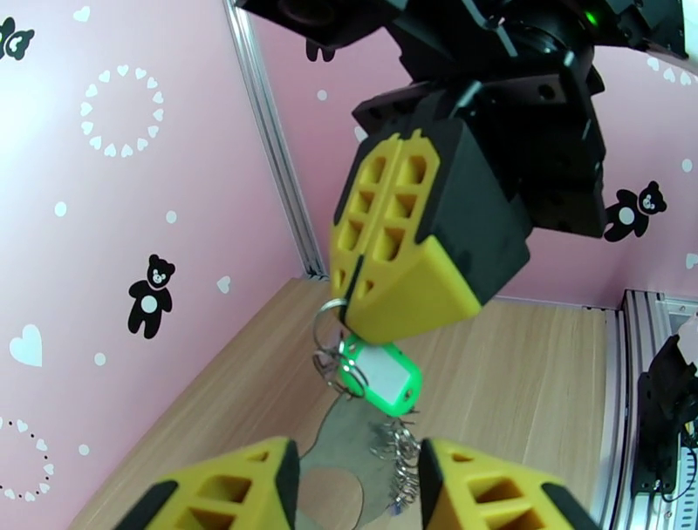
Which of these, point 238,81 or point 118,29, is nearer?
point 118,29

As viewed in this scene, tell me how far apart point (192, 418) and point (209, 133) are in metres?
0.547

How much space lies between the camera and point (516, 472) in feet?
0.223

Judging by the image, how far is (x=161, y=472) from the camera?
18.17 inches

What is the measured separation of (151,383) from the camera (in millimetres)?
571

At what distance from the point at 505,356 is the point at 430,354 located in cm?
12.2

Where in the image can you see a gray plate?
[341,453]

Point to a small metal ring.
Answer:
(329,315)

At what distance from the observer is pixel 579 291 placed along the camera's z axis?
62.1 cm

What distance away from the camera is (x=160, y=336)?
0.593 m

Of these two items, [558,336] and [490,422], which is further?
[558,336]

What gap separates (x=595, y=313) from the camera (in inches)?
21.13

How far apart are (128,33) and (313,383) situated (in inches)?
28.58

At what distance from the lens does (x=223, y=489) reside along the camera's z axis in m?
0.071

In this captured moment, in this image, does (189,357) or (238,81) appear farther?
(238,81)

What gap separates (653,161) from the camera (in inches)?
16.38

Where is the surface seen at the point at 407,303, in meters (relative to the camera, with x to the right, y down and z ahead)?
(0.014, 0.008, 0.105)

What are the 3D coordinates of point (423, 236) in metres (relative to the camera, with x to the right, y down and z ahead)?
(0.018, -0.010, 0.096)

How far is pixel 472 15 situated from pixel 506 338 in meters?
0.540

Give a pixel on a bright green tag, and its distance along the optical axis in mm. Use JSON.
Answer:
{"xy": [381, 372], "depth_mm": 127}
